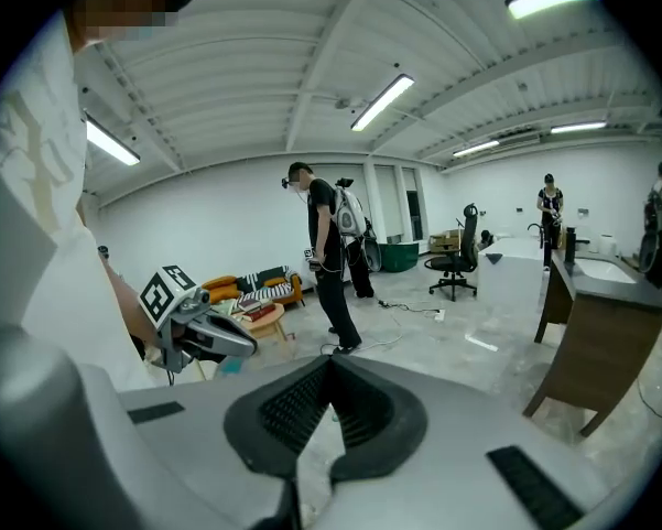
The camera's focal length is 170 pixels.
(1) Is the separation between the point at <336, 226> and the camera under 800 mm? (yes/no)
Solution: no
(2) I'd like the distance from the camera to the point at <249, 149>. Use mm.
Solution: 2369 mm.
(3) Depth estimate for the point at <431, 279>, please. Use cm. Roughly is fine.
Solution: Roughly 257 cm from the viewpoint.
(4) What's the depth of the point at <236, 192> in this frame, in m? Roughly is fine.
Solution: It's 2.53 m away.
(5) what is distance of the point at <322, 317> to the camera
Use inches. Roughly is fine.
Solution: Somewhere near 82 in.
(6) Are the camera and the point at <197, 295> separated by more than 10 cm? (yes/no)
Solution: yes
